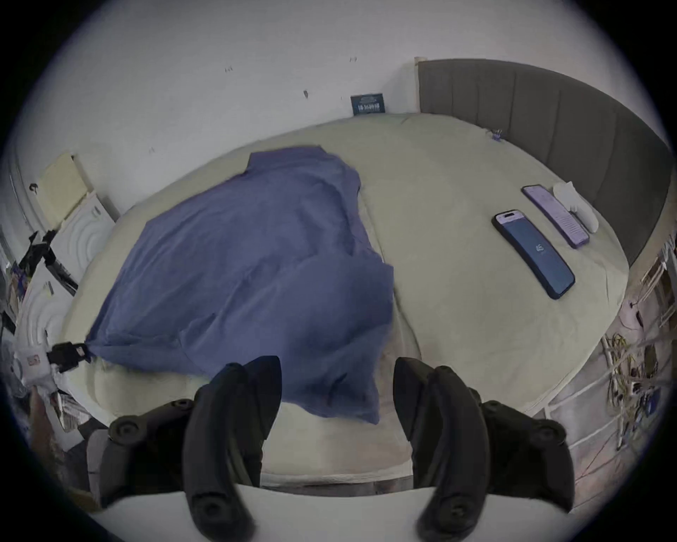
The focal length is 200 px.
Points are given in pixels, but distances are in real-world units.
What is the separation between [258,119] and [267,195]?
83.6 centimetres

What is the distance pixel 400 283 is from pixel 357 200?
155 mm

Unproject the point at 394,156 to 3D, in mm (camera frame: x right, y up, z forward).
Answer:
(124, 255, 388)

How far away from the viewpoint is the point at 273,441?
0.416ft

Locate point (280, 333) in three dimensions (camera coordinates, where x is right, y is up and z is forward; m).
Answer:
(-0.060, -0.065, 0.196)

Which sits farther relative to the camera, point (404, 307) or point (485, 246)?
point (485, 246)

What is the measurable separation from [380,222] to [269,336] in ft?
0.65

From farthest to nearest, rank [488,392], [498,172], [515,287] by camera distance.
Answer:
[498,172], [515,287], [488,392]

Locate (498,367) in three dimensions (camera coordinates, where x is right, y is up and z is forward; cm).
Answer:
(14.5, -8.7, 12.9)

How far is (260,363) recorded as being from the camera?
0.314 feet

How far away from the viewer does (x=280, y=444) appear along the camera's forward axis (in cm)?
12.5

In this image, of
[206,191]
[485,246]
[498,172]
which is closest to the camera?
[485,246]

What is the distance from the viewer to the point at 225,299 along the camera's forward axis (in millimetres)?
239

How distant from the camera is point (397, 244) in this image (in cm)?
23.3

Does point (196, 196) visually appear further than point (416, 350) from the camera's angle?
Yes

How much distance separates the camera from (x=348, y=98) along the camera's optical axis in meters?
0.79

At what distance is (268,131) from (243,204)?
2.654ft

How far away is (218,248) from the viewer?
281 mm

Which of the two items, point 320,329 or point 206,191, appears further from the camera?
point 206,191

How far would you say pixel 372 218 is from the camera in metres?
0.27

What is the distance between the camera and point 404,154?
38.8 cm

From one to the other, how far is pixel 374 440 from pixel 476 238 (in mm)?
251

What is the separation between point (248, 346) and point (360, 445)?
15.0 cm
